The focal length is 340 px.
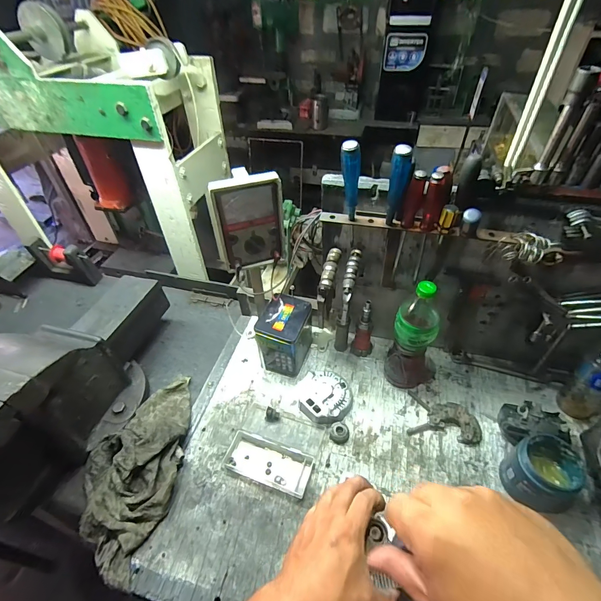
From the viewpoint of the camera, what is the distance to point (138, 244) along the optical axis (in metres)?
1.533

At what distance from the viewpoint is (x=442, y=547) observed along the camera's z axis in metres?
0.207

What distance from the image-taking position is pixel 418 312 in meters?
0.605

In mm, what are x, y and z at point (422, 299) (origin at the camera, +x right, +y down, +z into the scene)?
(215, -1, 599)

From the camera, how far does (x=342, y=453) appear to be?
65.7cm

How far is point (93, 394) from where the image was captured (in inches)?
26.50

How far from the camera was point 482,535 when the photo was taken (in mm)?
206

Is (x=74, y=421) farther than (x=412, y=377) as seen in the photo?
No

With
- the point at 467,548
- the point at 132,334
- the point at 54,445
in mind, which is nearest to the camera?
the point at 467,548

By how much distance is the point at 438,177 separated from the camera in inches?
19.47

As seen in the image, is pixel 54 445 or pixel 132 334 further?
pixel 132 334

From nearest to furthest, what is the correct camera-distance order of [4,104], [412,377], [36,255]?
[412,377] → [4,104] → [36,255]

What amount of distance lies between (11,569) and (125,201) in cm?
136.8

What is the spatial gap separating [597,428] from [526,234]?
346 millimetres

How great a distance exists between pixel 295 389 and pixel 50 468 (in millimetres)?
478

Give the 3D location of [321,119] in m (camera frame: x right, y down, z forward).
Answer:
(0.154, -1.331, 2.500)

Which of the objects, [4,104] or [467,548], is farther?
[4,104]

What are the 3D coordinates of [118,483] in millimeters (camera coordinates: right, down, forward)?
(-316, 319, 591)

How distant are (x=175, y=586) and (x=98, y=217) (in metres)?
1.583

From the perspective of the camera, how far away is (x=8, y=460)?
1.709ft

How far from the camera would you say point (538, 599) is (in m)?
0.186

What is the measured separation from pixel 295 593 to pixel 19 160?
5.364 feet

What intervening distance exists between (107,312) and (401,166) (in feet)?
2.352
